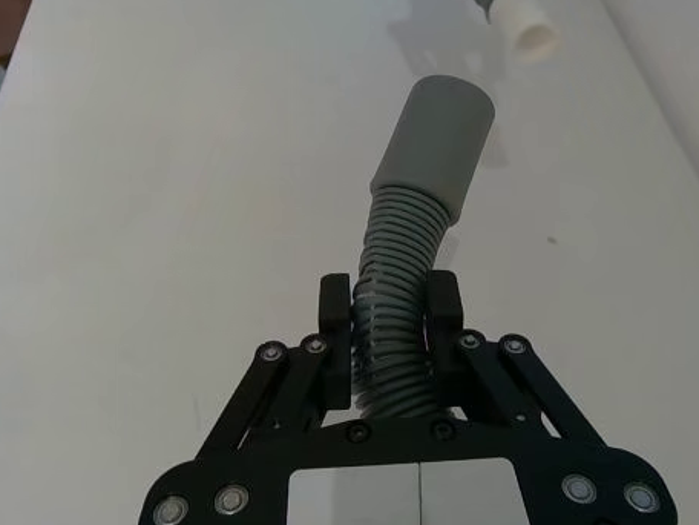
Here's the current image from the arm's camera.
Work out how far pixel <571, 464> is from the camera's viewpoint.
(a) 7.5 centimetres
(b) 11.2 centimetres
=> (b)
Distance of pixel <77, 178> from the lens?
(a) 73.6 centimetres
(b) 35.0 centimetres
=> (b)
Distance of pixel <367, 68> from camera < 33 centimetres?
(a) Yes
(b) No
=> (b)
